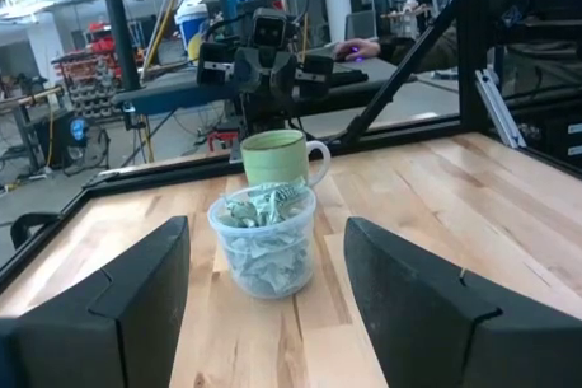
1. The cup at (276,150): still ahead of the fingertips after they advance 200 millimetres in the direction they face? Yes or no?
yes
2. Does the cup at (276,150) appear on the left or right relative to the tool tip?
right
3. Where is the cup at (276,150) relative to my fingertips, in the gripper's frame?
37 millimetres to the right / 80 millimetres down / 323 millimetres forward
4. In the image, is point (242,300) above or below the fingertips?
below
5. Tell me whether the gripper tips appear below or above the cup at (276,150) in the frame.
below
